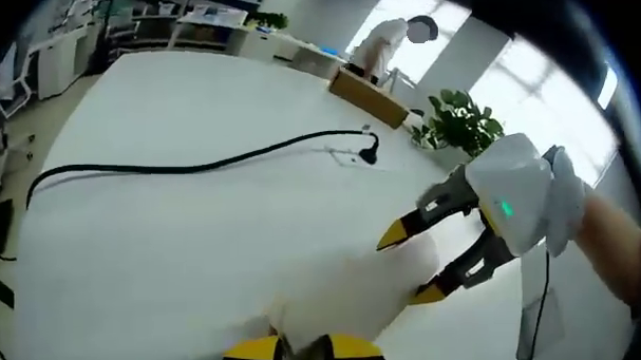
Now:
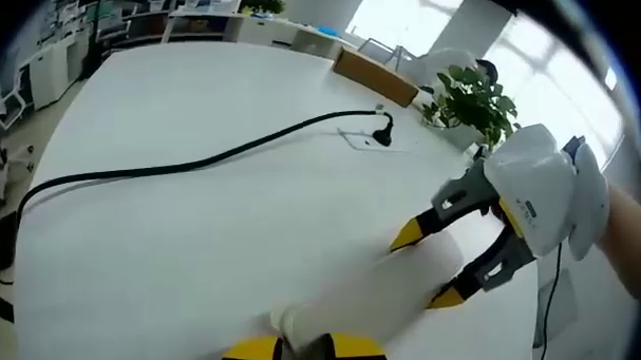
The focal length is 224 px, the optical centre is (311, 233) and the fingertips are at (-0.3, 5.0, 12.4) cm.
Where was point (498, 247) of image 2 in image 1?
[478, 247]
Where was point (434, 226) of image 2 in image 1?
[418, 227]
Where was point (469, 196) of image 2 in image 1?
[451, 200]
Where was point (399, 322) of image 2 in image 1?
[385, 319]
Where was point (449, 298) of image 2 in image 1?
[431, 294]
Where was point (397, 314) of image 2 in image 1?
[382, 311]
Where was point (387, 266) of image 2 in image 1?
[372, 266]
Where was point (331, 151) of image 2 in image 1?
[320, 166]
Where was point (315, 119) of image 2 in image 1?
[306, 136]
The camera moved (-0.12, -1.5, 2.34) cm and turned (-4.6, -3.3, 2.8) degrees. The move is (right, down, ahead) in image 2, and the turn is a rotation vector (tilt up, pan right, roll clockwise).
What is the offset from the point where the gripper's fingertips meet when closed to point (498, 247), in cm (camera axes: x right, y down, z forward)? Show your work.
Match in image 1: (478, 247)
Lens distortion: too large to triangulate
Depth by eye: about 14.0 cm
Right of the camera: about 16.1 cm
Down from the camera: about 1.2 cm
Offset = (right, down, depth) - fingertips = (16.1, 1.2, 14.0) - (-0.3, 5.0, 12.4) = (16.4, -3.8, 1.6) cm
Is that point where the fingertips would close? no
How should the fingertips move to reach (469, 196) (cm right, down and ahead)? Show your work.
Match in image 1: (451, 200)
Lens distortion: too large to triangulate
Depth by eye: about 15.1 cm
Right of the camera: about 13.3 cm
Down from the camera: about -3.0 cm
Offset = (right, down, depth) - fingertips = (13.3, -3.0, 15.1) - (-0.3, 5.0, 12.4) = (13.6, -8.0, 2.7) cm
Is that point where the fingertips would close? no
